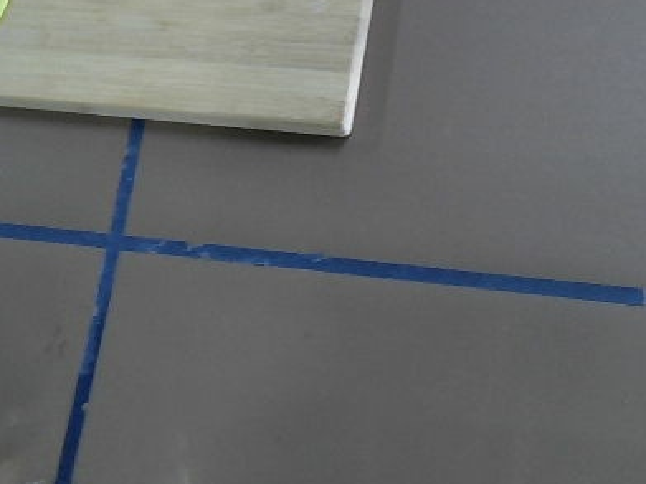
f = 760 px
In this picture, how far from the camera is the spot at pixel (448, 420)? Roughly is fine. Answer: 43cm
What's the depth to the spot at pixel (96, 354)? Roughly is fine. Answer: 48cm
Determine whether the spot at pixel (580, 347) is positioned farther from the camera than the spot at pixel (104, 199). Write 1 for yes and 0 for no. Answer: 0
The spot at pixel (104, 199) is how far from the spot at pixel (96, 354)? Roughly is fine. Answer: 10cm
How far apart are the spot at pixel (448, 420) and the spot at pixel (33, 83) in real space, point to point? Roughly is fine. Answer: 34cm
